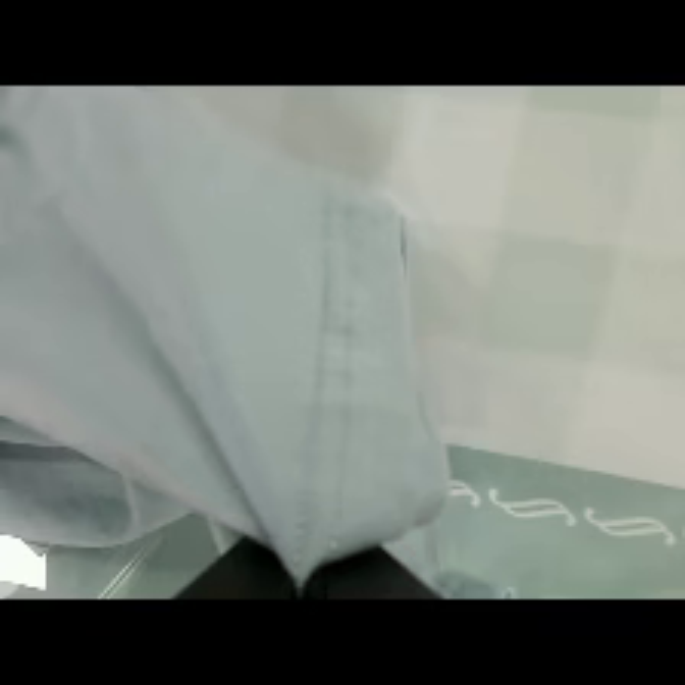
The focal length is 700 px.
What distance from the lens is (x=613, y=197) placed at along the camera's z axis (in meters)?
0.235

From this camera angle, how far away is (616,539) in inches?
10.70

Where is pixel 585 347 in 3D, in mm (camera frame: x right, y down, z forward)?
(103, -12, 252)

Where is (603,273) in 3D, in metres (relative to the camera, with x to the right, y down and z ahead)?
(0.106, -0.037, 0.243)

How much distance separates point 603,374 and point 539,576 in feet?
0.285

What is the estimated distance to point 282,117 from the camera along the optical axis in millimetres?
247

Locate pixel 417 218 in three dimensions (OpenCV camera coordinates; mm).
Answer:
(43, -58, 249)

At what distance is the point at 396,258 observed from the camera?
253 millimetres

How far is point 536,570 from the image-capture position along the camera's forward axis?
282 millimetres

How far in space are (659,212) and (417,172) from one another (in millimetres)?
81

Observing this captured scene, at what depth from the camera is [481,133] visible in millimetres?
237

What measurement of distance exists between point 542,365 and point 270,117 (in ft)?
0.435

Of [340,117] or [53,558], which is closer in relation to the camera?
[340,117]

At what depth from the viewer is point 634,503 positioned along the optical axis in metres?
0.266

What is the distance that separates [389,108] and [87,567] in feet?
0.758

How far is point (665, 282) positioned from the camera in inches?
9.44

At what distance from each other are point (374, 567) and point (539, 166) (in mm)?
158

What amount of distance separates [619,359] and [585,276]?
0.108 ft

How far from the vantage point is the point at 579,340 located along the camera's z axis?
25.2 cm
